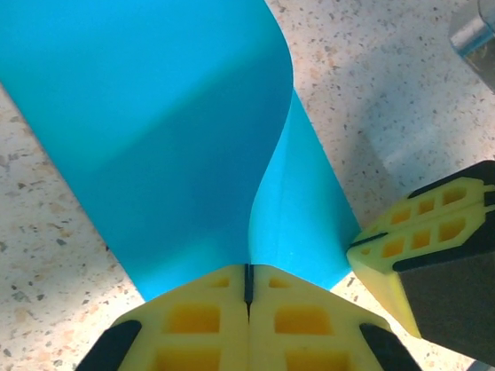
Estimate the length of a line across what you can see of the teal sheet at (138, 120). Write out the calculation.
Real size ≈ 10.4 cm
Endpoints: (60, 172), (278, 29)
Size in the image = √((278 − 60)² + (172 − 29)²) = 261 px
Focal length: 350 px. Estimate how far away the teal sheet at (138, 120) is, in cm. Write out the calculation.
Depth = focal length × real size / size in the image = 350 × 10.4 / 261 = 13.9 cm
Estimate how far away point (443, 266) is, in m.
0.110
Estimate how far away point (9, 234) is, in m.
0.112
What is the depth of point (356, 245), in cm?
15.8
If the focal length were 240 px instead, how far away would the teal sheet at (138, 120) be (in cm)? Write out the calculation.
Depth = focal length × real size / size in the image = 240 × 10.4 / 261 = 9.6 cm
